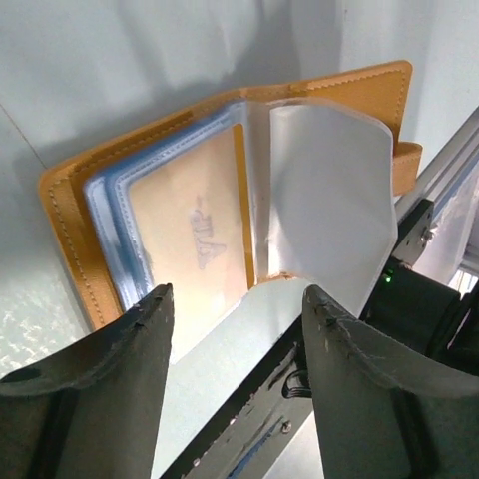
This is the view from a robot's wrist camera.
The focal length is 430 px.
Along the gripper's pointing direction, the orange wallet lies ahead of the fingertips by 3.2 inches.
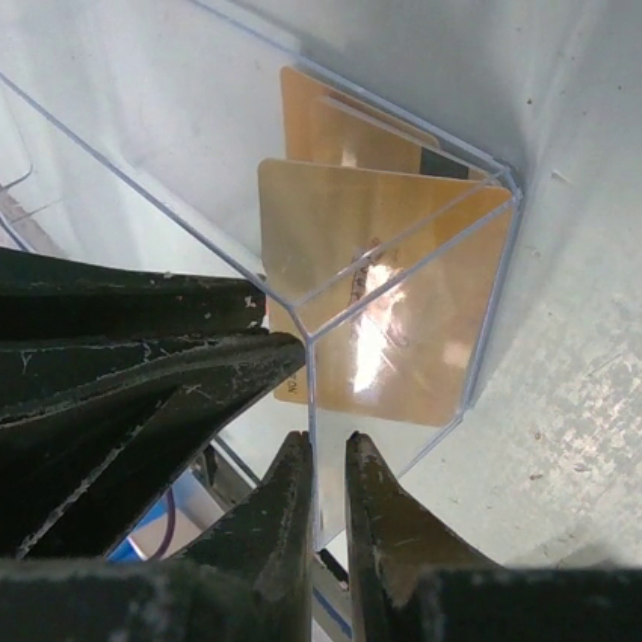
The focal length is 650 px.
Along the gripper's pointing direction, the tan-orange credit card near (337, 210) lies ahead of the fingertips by 1.4 inches.
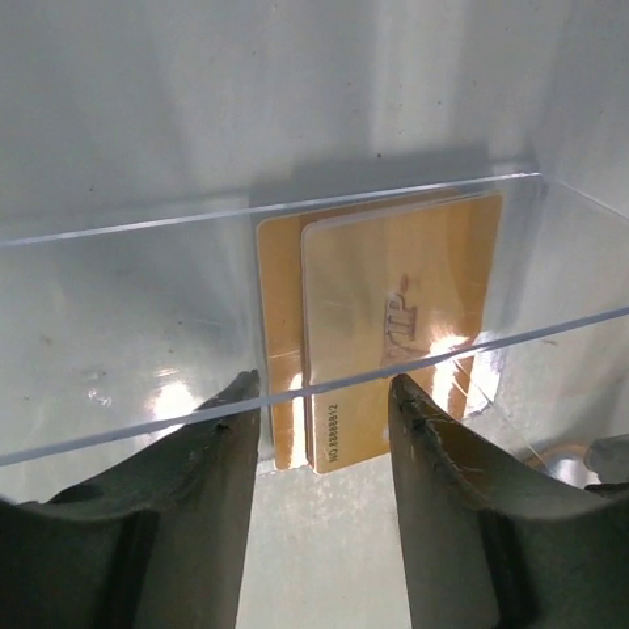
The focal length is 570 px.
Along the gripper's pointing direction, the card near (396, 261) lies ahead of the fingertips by 1.0 inches.
